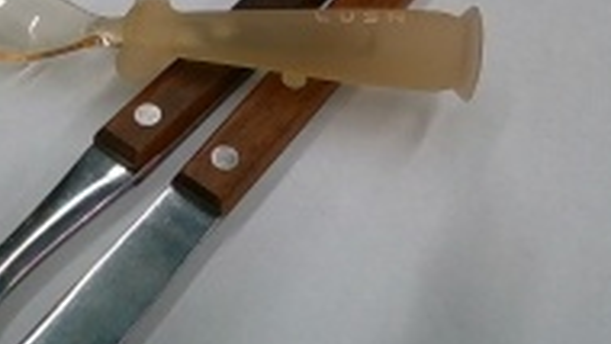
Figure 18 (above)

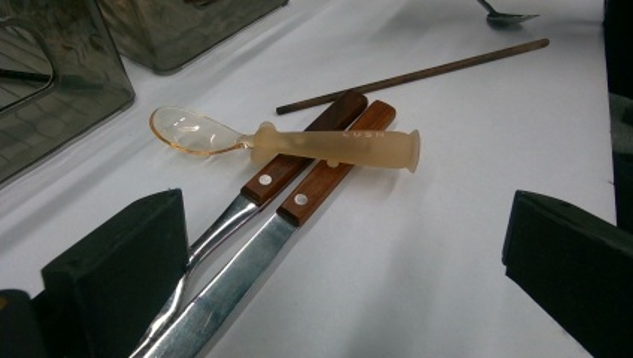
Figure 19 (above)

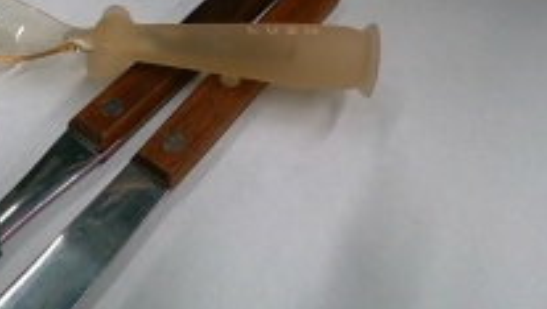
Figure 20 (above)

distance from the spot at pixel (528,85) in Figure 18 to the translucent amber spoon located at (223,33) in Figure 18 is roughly 8.1 cm
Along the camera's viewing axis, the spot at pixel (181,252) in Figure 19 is 8.0 cm out.
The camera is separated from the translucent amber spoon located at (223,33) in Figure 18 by 15.0 cm.
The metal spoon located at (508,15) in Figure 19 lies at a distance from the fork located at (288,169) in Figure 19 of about 27.3 cm.
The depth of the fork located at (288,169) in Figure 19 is 15.7 cm.
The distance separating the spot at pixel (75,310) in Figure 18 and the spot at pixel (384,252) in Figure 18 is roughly 6.3 cm.
